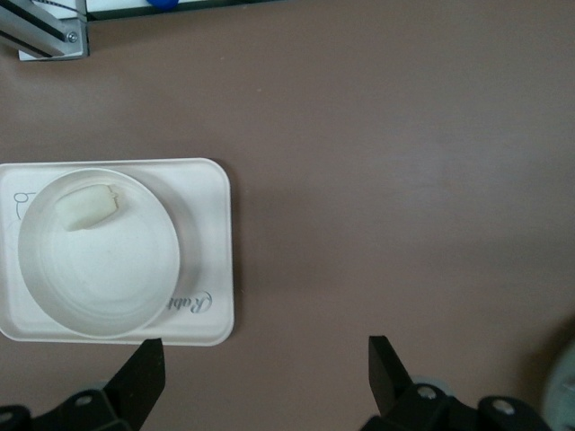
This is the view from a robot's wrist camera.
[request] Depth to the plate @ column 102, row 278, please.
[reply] Approximately 42 centimeters.
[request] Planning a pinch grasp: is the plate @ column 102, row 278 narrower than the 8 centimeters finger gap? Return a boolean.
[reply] false
